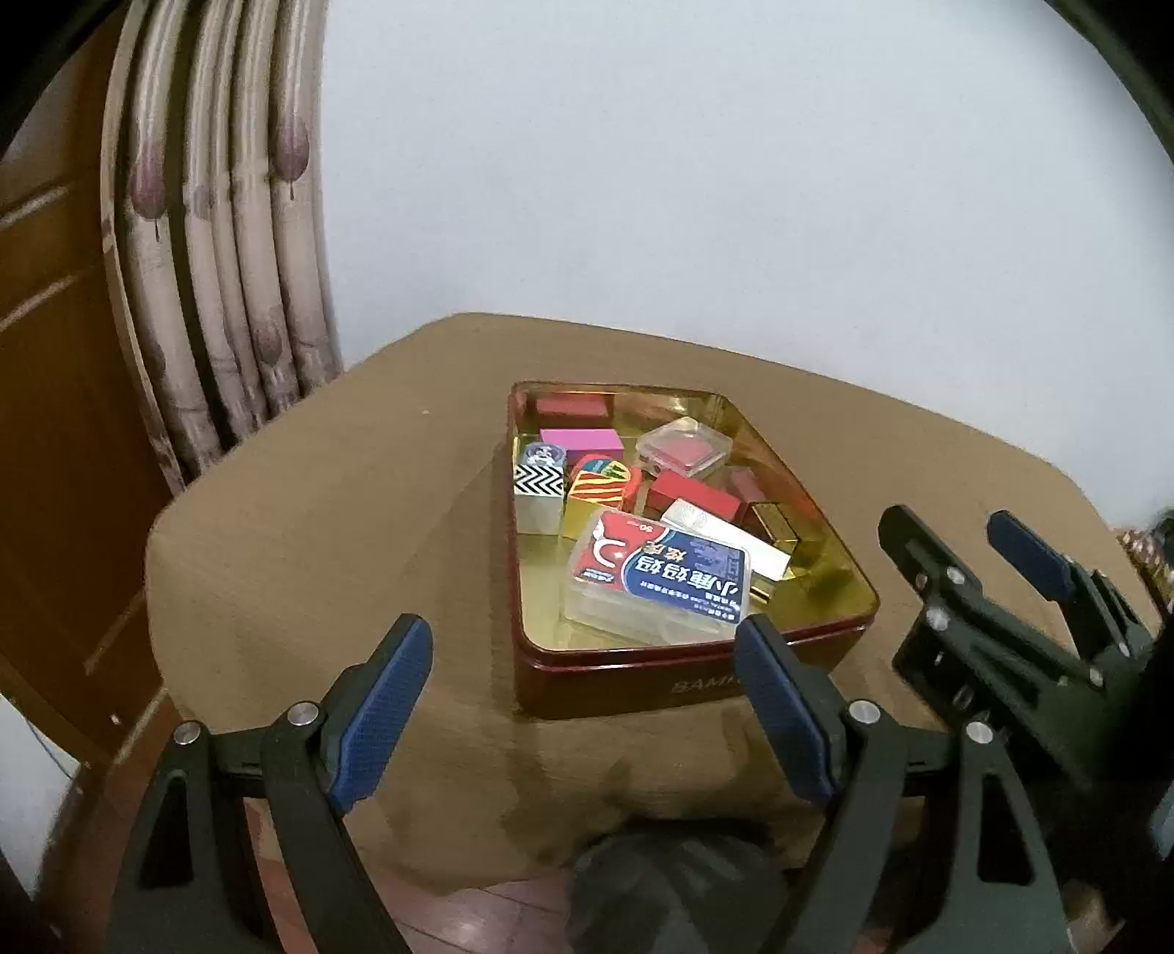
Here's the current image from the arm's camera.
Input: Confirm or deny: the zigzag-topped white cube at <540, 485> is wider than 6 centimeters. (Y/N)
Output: N.
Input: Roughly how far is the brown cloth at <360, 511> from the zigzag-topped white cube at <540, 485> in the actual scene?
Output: The distance is about 12.8 centimeters.
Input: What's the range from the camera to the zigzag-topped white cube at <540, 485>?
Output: Approximately 26.0 centimeters.
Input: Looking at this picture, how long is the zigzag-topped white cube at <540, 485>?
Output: Around 4.2 centimeters, longest side.
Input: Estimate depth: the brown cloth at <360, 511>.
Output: It's about 28.1 centimeters away.
